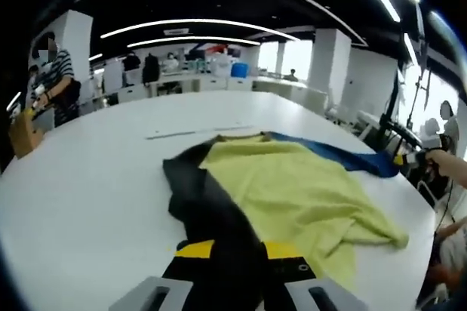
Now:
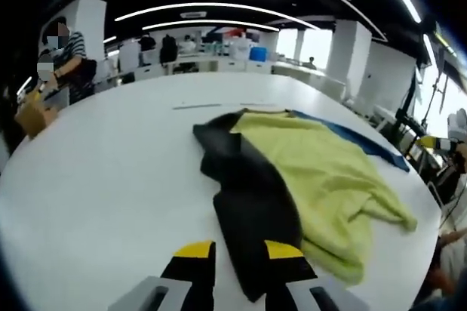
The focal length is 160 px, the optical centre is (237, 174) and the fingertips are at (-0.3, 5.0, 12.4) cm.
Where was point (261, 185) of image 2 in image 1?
[225, 229]
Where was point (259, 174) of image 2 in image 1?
[223, 217]
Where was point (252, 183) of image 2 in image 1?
[214, 230]
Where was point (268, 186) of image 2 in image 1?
[233, 229]
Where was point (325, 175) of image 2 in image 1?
[301, 208]
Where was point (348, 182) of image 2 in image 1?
[327, 210]
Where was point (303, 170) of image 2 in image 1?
[276, 203]
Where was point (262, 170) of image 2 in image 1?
[226, 213]
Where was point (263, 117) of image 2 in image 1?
[236, 144]
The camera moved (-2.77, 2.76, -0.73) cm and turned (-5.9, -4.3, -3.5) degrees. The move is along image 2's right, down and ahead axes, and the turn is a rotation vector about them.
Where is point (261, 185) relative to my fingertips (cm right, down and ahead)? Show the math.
Match in image 1: (225, 229)
Lens distortion: small
With the camera's turn undone = (225, 229) rotated by (5.9, 4.3, 3.5) degrees = (234, 211)
Parallax in x = 234 - 261 = -27 px
Pixels from centre = 234 - 237 = -3 px
Depth = (focal length × move right - pixels from centre × move ahead) / parallax = (160 × (-2.77) - (-3) × (-0.73)) / (-27) = (-443.2 - 2.19) / (-27) = -445.39 / (-27) = 16.5 cm
Right of the camera = (x - centre x) × depth / focal length = (261 - 237) × 16.5 / 160 = 2.5 cm
Down from the camera = (y - centre y) × depth / focal length = (185 - 174) × 16.5 / 160 = 1.1 cm
Offset = (right, down, depth) - fingertips = (2.5, 1.1, 16.5) - (-0.3, 5.0, 12.4) = (2.8, -3.9, 4.1) cm
Would closing now pinch that exact spot? no
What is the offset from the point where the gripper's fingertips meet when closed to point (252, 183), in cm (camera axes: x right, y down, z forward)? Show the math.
Match in image 1: (214, 230)
Lens distortion: small
With the camera's turn undone = (214, 230) rotated by (5.9, 4.3, 3.5) degrees = (224, 211)
Parallax in x = 224 - 252 = -28 px
Pixels from centre = 224 - 237 = -13 px
Depth = (focal length × move right - pixels from centre × move ahead) / parallax = (160 × (-2.77) - (-13) × (-0.73)) / (-28) = (-443.2 - 9.49) / (-28) = -452.69 / (-28) = 16.2 cm
Right of the camera = (x - centre x) × depth / focal length = (252 - 237) × 16.2 / 160 = 1.5 cm
Down from the camera = (y - centre y) × depth / focal length = (183 - 174) × 16.2 / 160 = 0.9 cm
Offset = (right, down, depth) - fingertips = (1.5, 0.9, 16.2) - (-0.3, 5.0, 12.4) = (1.8, -4.1, 3.8) cm
Would closing now pinch that exact spot? no
